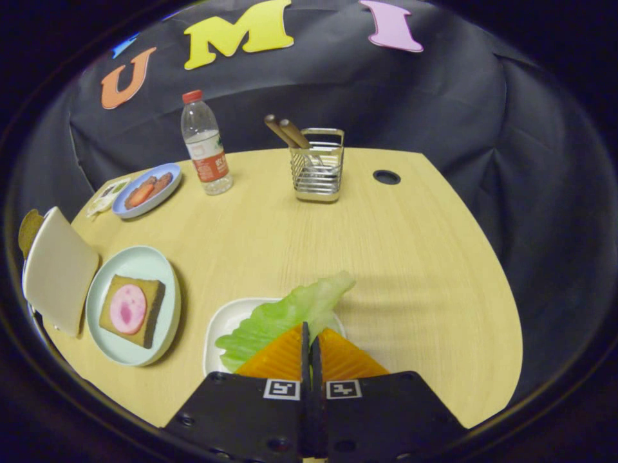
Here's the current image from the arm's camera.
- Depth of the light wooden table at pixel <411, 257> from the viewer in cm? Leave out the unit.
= 24.1
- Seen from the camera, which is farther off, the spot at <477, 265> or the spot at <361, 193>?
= spot at <361, 193>
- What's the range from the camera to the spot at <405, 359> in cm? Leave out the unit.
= 14.6
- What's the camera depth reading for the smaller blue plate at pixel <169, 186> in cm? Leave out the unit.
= 35.9
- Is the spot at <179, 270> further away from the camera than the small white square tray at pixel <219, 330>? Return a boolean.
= true
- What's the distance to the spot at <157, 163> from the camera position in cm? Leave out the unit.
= 59.9
